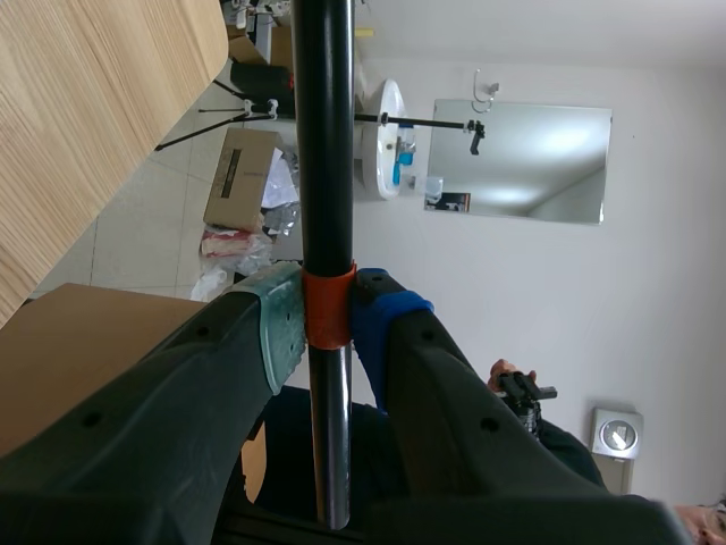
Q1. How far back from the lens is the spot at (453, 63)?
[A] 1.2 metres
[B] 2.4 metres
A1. [B] 2.4 metres

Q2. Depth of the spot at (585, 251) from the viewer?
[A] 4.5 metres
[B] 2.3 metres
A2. [B] 2.3 metres

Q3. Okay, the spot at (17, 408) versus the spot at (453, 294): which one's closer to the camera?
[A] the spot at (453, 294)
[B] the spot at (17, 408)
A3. [B] the spot at (17, 408)

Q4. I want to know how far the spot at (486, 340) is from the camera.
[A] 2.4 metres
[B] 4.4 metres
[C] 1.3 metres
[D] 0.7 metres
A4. [A] 2.4 metres

